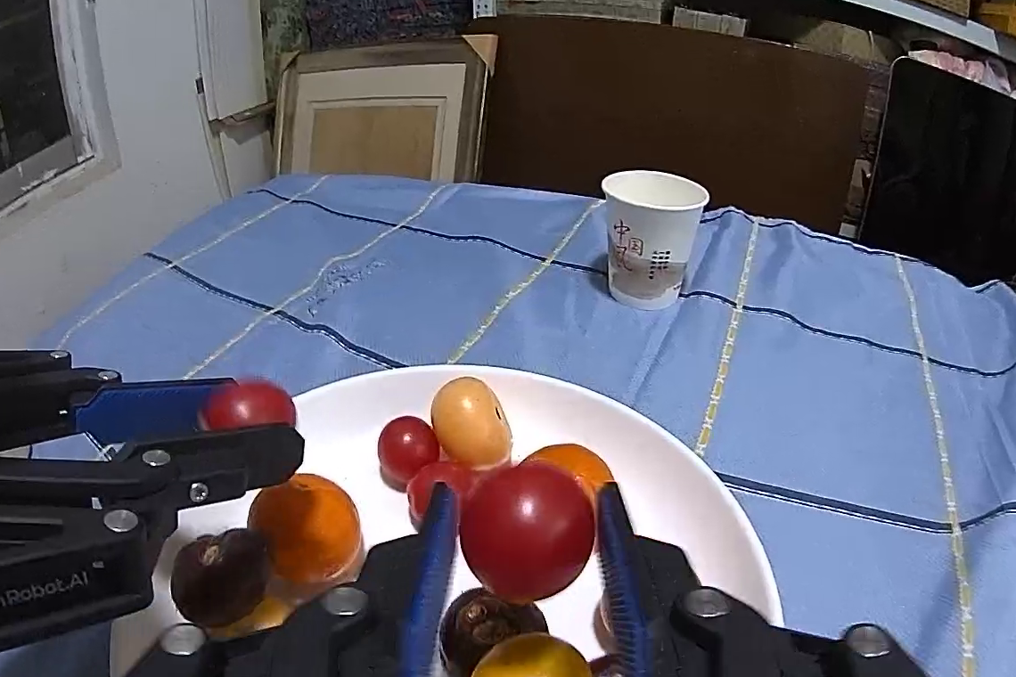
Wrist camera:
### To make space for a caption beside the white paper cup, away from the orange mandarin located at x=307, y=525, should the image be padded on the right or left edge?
right

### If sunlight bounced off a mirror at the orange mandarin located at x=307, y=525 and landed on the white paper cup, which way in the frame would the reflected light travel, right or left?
right

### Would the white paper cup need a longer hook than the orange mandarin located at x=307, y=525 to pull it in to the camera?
yes

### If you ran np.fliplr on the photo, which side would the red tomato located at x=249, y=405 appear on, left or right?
right

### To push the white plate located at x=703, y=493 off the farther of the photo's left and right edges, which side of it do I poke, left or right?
right

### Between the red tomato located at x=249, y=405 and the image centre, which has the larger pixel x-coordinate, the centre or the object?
the centre

